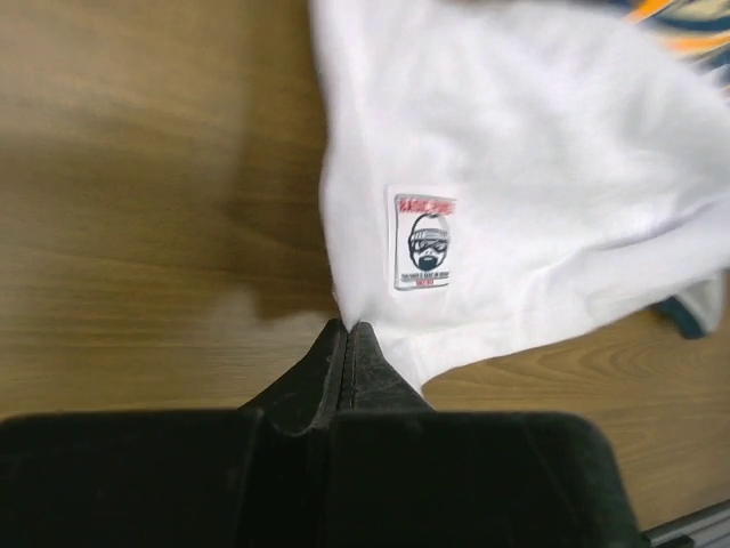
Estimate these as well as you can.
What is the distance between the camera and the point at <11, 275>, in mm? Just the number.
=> 142
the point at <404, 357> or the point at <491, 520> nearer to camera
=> point at <491, 520>
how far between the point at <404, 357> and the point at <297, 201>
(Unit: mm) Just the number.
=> 96
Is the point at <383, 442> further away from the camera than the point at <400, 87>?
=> No
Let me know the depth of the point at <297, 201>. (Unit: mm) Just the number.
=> 183
